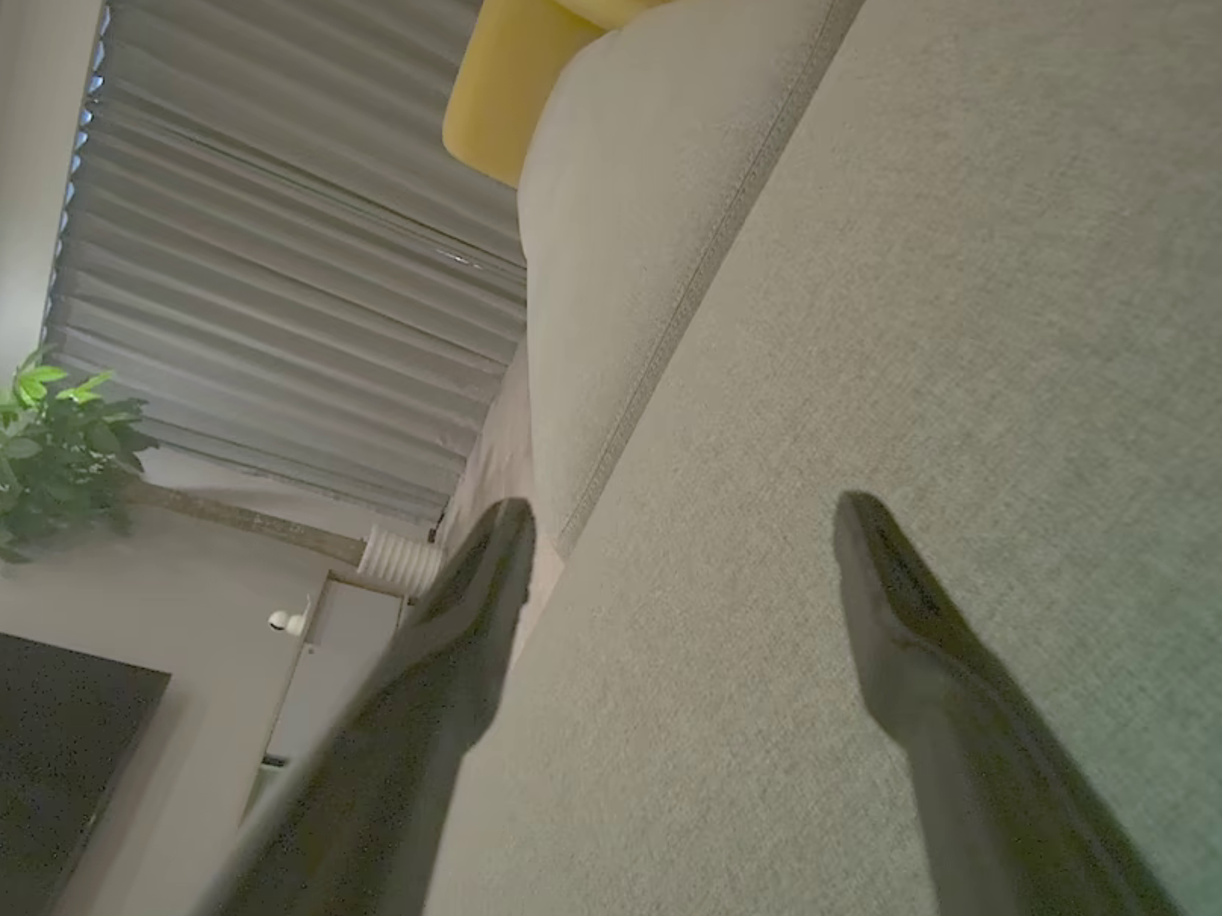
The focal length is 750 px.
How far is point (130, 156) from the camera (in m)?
3.15
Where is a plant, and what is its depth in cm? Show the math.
Pixel: (49, 442)
Edges: (21, 366), (69, 529)
Apparent span = √((69 − 21)² + (529 − 366)²) = 170 px
Physical span ≈ 68.2 cm
Distance from the camera = focal length × physical span ÷ apparent span = 750 × 68.2 ÷ 170 = 300.9 cm
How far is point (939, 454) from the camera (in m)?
0.18
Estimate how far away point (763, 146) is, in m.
0.53
